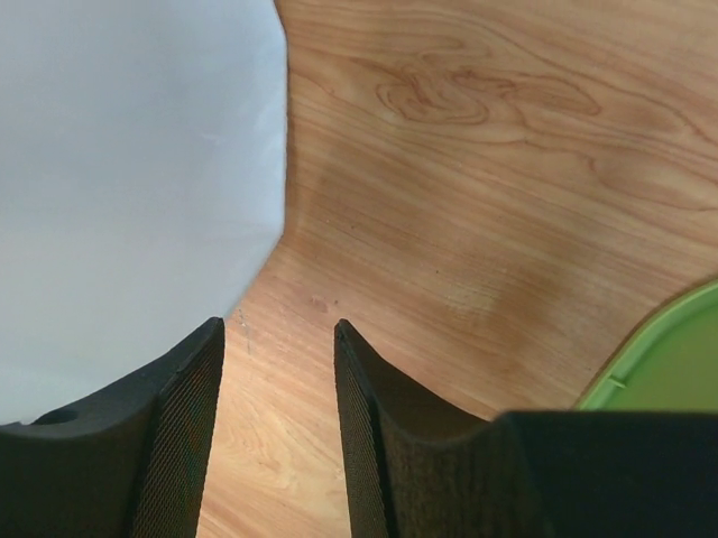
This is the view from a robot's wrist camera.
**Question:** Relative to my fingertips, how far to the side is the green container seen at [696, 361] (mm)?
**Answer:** Seen from the wrist camera, the green container seen at [696, 361] is offset from the fingertips by 143 mm right.

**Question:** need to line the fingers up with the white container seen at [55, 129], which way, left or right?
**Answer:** To bring the tool in line with the white container seen at [55, 129], nudge it left.

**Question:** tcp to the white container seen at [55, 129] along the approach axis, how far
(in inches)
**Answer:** Counting only the direction the gripper points, the white container seen at [55, 129] is ahead of the jaw tips by 5.5 in.

